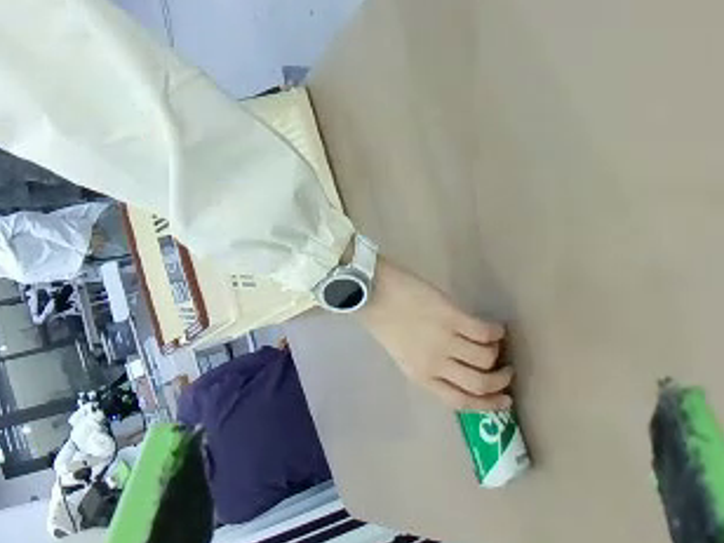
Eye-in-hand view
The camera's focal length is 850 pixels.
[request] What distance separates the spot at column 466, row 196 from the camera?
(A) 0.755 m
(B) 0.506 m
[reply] A
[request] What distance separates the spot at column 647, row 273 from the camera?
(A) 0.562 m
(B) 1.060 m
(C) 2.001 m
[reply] A
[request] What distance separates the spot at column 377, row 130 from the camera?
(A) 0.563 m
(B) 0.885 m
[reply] B
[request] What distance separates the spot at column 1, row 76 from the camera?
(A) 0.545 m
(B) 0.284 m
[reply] A
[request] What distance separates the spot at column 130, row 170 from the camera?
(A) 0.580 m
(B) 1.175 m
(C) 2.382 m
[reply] A
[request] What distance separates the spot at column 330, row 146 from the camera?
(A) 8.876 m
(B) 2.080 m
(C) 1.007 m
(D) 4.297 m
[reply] C
